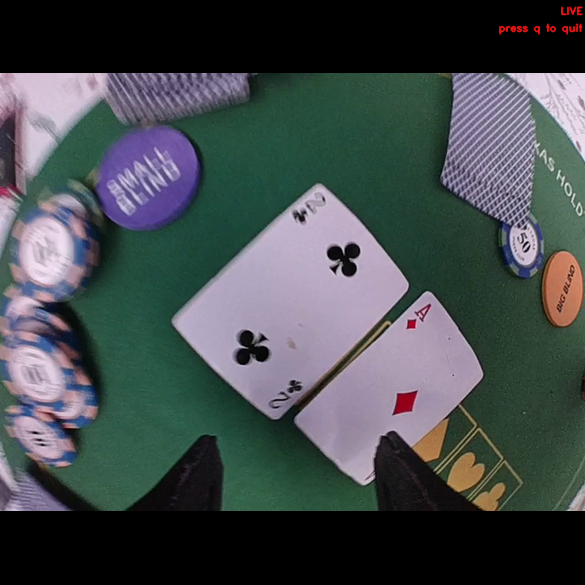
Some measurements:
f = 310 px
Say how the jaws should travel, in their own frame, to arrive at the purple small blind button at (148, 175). 61 mm left, 82 mm up and 61 mm forward in the gripper frame.
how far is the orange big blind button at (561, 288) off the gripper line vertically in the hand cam Move 26 mm up.
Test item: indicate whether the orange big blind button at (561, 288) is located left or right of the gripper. Hmm, right.
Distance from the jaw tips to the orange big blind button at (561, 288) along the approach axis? The orange big blind button at (561, 288): 70 mm.
